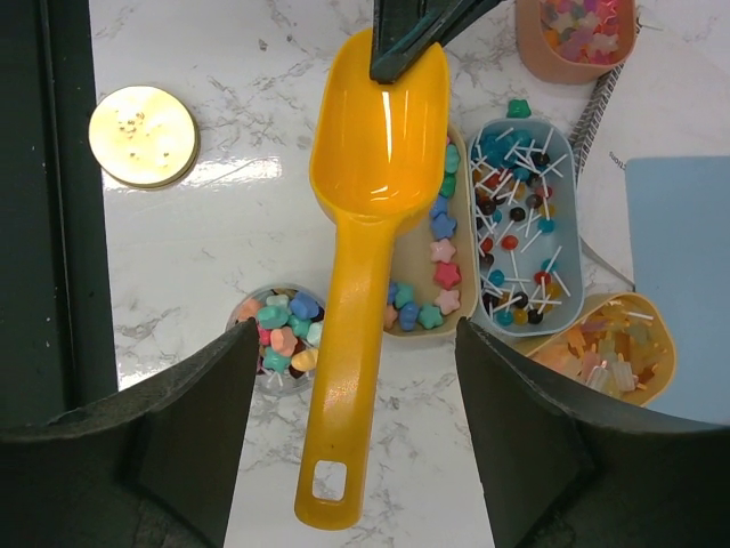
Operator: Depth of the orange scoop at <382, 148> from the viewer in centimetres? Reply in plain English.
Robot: From where the picture was taken, the orange scoop at <382, 148> is about 22.6 centimeters away.
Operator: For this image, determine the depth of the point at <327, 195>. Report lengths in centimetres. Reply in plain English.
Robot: The point at <327, 195> has a depth from the camera of 19.7 centimeters.
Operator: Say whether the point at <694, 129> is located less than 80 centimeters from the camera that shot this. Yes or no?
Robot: yes
